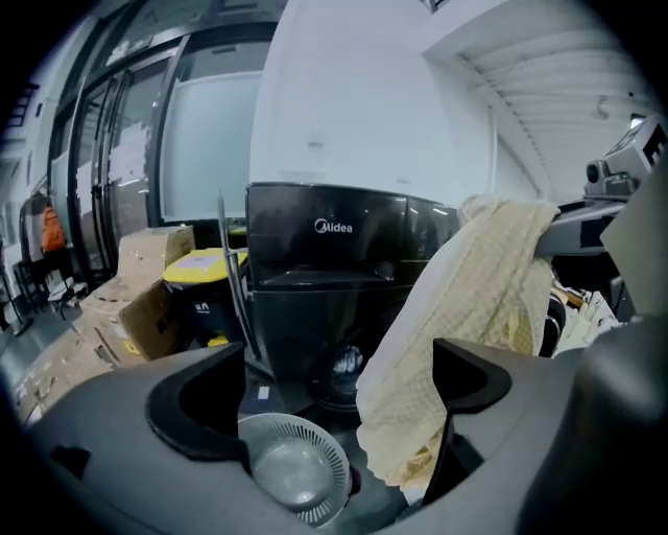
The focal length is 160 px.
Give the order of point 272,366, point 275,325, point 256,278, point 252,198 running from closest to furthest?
1. point 252,198
2. point 256,278
3. point 275,325
4. point 272,366

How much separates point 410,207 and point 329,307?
181 millimetres

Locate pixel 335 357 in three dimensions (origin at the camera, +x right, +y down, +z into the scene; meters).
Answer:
(-0.007, 0.176, 0.284)

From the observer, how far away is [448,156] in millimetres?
954

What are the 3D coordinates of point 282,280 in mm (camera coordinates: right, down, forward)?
(-72, 17, 194)

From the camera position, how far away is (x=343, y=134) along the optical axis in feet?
2.62

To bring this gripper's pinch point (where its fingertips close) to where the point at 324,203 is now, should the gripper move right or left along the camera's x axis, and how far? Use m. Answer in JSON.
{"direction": "left", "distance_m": 0.025}

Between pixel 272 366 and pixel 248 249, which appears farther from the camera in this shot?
pixel 272 366

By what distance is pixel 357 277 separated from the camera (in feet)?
0.70

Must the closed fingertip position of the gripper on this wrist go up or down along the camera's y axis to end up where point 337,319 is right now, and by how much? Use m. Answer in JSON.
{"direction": "down", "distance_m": 0.025}

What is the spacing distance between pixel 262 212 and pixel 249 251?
0.05 metres

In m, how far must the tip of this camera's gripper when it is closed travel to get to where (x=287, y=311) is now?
0.13

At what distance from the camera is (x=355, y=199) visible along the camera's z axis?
18.1cm

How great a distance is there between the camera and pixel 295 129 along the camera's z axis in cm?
72.3

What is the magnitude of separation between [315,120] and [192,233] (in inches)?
42.85

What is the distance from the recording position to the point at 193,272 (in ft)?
1.85

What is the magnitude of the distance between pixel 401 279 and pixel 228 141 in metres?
1.47

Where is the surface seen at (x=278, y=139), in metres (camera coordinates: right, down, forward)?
(-0.346, -0.725, 0.721)

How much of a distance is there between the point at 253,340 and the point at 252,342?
11 millimetres

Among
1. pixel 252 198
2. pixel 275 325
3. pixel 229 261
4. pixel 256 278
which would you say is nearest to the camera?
pixel 252 198

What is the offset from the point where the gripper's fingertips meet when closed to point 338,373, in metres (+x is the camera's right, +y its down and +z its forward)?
(-0.010, 0.291, 0.349)

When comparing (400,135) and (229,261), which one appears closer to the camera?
(229,261)

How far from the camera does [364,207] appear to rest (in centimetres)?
18.6

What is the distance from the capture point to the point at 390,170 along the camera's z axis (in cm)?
95.8

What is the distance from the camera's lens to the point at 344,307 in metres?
0.23

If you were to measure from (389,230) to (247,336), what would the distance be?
24.36 inches

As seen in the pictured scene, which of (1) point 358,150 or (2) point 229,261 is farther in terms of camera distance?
(1) point 358,150
